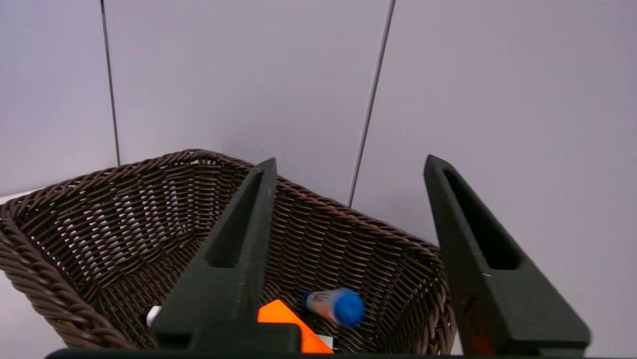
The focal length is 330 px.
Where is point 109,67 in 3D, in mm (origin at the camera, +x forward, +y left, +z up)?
(449, 296, 163)

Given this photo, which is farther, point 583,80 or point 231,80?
point 231,80

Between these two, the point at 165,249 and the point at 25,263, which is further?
the point at 165,249

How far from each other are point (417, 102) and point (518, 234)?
116 millimetres

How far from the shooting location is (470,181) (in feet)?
0.759

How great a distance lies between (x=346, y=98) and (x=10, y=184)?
0.451m

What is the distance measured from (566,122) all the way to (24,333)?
0.414 metres

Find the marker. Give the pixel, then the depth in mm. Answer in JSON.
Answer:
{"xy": [335, 304], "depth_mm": 258}

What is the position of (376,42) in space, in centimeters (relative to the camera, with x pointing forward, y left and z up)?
(24.3, -4.2, 10.6)

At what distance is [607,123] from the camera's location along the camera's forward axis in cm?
18.1

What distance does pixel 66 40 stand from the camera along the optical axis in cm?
39.6

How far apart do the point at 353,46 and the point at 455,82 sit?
0.084m

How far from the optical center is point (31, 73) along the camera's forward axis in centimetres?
38.3

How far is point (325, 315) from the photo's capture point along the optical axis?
273 mm

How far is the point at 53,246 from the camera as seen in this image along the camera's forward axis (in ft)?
0.820

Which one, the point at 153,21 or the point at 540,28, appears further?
the point at 153,21

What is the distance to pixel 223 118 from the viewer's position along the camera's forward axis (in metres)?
0.360

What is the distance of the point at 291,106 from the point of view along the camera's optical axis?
304 mm
